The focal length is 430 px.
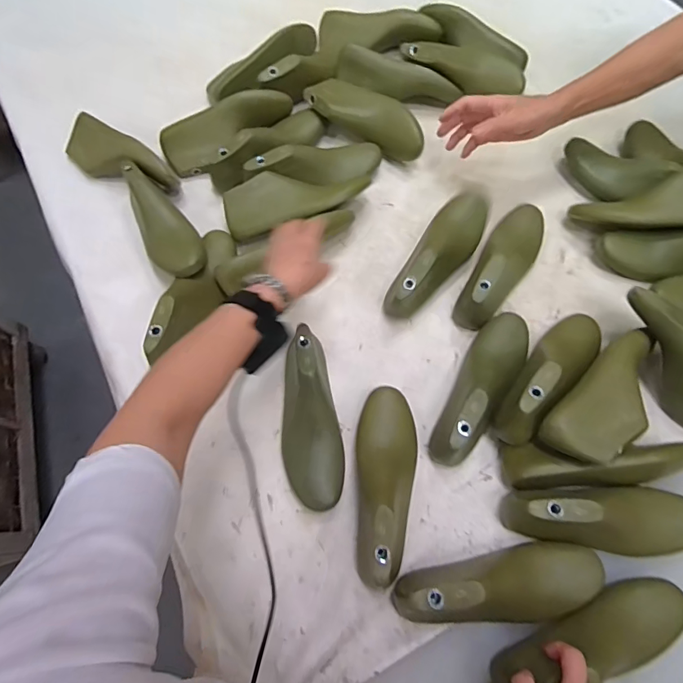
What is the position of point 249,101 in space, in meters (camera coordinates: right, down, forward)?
(-0.159, -0.416, 0.751)

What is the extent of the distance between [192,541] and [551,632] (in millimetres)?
422

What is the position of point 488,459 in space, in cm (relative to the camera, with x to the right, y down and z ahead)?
(19.3, 15.6, 57.0)

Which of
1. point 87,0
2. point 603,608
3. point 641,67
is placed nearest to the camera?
point 603,608

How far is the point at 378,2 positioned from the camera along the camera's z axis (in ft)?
3.382

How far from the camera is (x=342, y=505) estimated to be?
21.64 inches

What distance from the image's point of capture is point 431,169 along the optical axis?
2.514 feet

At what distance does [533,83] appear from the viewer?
33.52 inches

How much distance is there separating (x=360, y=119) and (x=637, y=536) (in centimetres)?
70.3

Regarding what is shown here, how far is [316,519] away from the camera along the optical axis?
0.542 meters

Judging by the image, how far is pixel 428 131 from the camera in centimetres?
75.1

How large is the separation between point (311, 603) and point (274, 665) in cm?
7.2

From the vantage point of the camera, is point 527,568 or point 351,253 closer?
point 527,568

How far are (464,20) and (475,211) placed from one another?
1.390ft

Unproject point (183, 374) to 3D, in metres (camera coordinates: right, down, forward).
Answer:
(-0.137, 0.029, 0.374)

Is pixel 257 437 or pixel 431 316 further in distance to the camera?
pixel 431 316

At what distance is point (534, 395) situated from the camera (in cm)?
50.2

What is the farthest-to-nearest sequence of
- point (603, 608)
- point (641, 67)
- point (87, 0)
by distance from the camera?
point (87, 0), point (641, 67), point (603, 608)

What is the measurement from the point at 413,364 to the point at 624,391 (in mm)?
261

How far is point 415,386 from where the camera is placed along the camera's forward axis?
614 mm

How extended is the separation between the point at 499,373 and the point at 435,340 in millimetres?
111

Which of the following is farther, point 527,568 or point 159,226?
point 159,226

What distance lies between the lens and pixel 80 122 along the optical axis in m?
0.739
